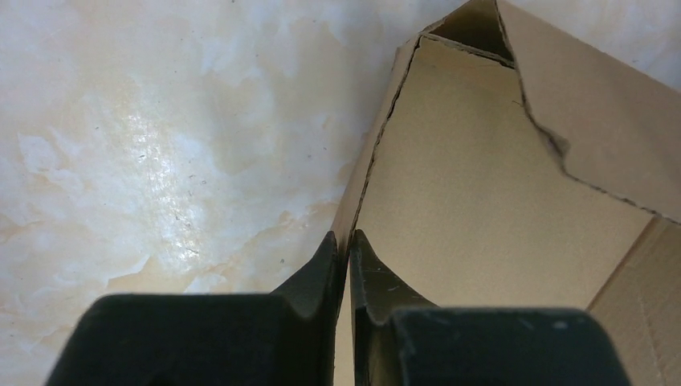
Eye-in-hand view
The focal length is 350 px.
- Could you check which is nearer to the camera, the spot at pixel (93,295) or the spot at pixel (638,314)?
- the spot at pixel (93,295)
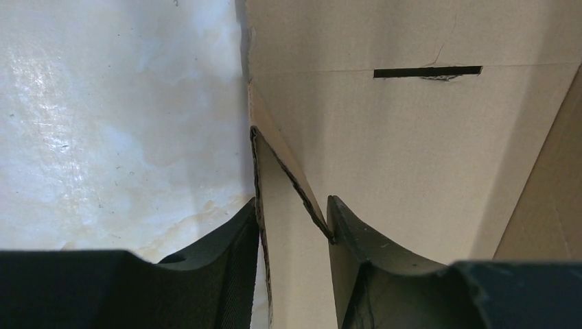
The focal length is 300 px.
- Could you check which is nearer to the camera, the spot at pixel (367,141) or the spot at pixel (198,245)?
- the spot at pixel (198,245)
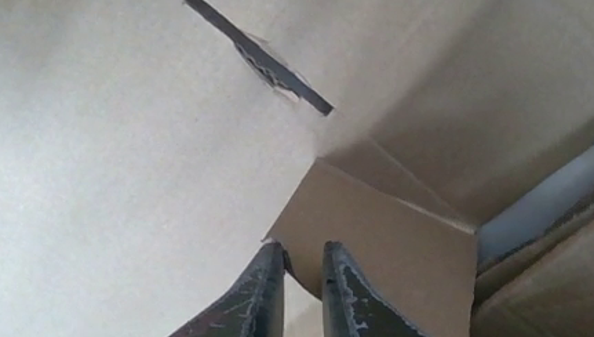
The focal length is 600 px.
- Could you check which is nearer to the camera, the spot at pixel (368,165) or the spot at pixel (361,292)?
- the spot at pixel (361,292)
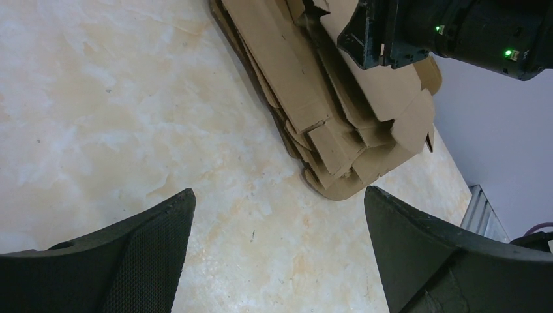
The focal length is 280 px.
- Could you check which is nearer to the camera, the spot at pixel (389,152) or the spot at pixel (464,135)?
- the spot at pixel (389,152)
